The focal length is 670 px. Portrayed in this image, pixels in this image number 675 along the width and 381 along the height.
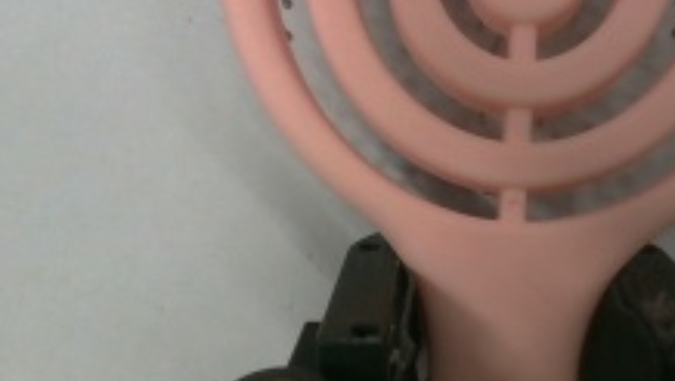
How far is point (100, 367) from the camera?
0.369 ft

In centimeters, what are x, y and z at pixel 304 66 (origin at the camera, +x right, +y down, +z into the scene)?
(-0.4, -1.7, 9.9)

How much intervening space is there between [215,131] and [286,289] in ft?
0.091

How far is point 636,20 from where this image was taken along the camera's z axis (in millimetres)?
73

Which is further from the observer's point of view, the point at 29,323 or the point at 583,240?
the point at 29,323

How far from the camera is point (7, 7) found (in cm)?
12.0

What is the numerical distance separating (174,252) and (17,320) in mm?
28

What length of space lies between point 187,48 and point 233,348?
0.160 ft

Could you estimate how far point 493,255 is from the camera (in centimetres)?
7.9

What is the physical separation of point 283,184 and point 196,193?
0.014 metres

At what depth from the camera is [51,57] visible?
0.118 m

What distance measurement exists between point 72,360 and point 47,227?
2.2cm

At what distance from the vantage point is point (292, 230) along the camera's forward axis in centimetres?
11.0

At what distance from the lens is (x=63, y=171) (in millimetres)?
116

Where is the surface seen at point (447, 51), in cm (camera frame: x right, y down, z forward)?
(1.3, -1.6, 7.7)

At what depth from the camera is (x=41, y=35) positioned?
11.8 cm

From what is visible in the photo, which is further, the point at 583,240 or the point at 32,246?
the point at 32,246

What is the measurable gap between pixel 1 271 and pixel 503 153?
0.280ft

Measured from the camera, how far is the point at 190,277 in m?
0.112

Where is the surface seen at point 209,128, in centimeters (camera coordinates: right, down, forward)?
(-2.0, -1.0, 11.3)
